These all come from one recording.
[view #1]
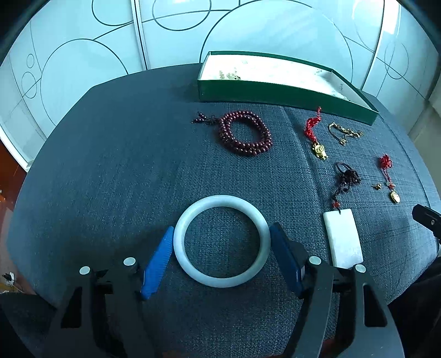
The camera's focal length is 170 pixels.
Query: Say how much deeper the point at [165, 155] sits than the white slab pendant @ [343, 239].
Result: Around 55 millimeters, I think.
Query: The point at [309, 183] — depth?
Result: About 146 millimeters from the camera.
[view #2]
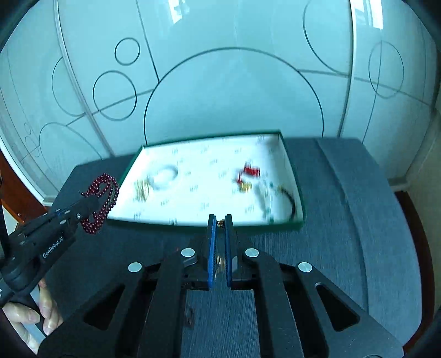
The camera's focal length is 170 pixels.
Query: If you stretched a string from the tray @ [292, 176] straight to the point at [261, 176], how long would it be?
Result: Straight line: 59 millimeters.
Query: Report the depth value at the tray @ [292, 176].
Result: It's about 259 millimeters away.
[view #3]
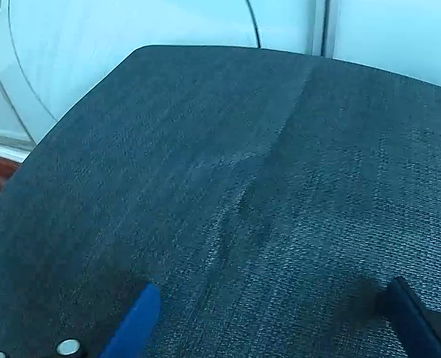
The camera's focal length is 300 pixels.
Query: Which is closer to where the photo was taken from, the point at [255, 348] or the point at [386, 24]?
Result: The point at [255, 348] is closer to the camera.
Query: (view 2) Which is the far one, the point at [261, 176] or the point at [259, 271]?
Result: The point at [261, 176] is farther.
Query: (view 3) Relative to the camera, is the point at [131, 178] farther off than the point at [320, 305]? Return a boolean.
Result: True
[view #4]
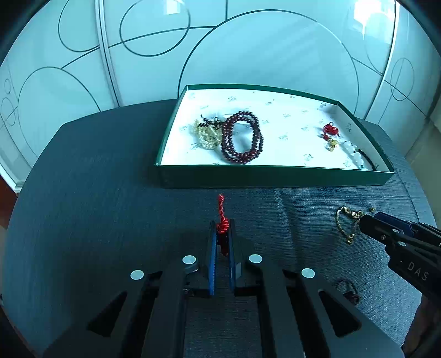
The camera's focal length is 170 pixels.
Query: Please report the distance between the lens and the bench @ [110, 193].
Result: Somewhere near 165 millimeters.
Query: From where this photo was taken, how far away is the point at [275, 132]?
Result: 238 millimeters or so.
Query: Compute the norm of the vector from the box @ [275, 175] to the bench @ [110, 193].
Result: About 183 millimeters, straight-line.
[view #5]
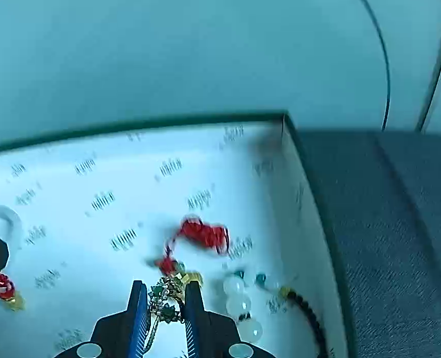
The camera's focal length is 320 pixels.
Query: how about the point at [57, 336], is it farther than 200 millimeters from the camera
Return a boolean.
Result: False
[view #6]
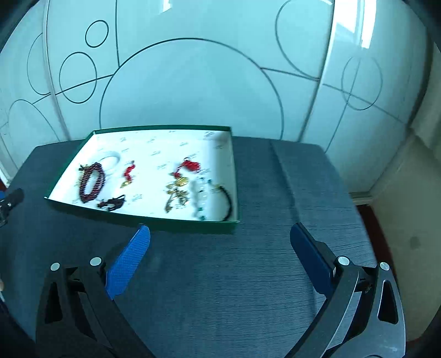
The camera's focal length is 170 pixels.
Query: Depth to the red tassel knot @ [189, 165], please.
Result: I'd estimate 282 millimeters.
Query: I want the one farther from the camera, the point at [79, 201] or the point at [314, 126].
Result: The point at [314, 126] is further.
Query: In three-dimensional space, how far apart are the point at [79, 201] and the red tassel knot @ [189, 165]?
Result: Roughly 214 millimeters in a straight line.
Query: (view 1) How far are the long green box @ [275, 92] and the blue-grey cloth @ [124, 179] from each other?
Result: It's about 219 millimeters.
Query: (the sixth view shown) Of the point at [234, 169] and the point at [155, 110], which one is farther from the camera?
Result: The farther one is the point at [155, 110].
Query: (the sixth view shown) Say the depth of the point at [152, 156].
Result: Around 309 millimeters.
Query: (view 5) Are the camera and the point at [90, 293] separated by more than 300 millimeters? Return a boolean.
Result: False
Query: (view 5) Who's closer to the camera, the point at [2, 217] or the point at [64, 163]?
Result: The point at [2, 217] is closer to the camera.
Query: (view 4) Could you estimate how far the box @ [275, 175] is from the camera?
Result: About 157 millimeters.
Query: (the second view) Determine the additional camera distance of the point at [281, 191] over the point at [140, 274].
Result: Close to 210 millimeters.
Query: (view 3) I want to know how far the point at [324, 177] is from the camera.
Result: Roughly 148 millimeters from the viewpoint.
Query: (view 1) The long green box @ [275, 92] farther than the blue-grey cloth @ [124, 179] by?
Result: Depth difference is 50 millimeters.
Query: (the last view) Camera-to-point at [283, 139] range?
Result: It's 432 millimeters away.
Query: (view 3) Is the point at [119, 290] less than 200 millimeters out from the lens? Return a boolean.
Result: True
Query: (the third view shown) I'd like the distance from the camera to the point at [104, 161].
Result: Roughly 182 millimeters.
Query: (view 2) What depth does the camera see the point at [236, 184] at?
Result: 295 millimeters from the camera.
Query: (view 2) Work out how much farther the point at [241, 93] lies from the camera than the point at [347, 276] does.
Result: Roughly 190 millimeters.
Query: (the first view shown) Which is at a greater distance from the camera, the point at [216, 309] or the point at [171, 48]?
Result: The point at [171, 48] is further.
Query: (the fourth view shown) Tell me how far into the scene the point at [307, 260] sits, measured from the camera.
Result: 128 millimeters from the camera.
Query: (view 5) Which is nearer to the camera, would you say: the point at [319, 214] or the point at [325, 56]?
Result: I'd say the point at [319, 214].
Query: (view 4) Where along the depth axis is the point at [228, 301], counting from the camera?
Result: Somewhere near 108 millimeters.
